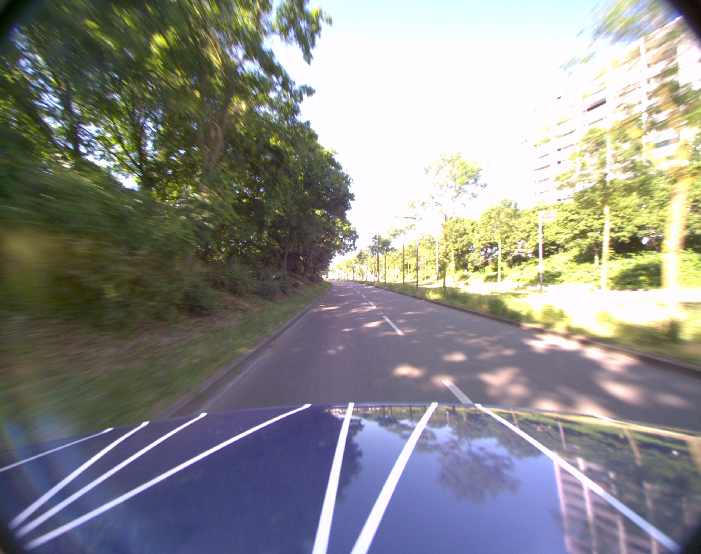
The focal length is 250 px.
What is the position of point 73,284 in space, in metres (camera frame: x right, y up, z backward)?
(-4.37, -0.08, -3.87)

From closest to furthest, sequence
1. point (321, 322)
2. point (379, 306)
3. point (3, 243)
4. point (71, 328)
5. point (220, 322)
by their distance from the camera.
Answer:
1. point (3, 243)
2. point (71, 328)
3. point (220, 322)
4. point (321, 322)
5. point (379, 306)

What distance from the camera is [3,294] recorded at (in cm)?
414

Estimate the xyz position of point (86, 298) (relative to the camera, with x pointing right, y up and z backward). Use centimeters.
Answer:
(-460, -32, -427)

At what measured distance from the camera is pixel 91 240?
3.96 meters

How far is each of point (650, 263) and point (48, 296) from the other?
35805 millimetres

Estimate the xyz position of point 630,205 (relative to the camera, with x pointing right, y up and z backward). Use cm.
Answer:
(2652, 701, -2348)

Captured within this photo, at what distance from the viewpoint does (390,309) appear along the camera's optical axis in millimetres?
12433

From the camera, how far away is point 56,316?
14.0 feet

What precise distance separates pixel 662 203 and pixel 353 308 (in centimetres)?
3169

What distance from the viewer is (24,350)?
11.3 ft

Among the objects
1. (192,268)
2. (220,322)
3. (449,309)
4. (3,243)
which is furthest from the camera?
(449,309)

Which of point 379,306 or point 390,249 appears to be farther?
point 390,249

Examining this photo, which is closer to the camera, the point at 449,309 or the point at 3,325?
the point at 3,325

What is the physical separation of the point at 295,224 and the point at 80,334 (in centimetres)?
972

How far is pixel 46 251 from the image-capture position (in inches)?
150

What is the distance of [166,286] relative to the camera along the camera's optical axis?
5.31 m

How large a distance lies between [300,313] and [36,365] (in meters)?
7.57

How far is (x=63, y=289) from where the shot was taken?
164 inches

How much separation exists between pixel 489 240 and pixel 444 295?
29.3 metres

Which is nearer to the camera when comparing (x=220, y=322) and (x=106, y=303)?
(x=106, y=303)

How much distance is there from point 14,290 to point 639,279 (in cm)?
3440

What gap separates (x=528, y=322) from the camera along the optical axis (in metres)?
6.99
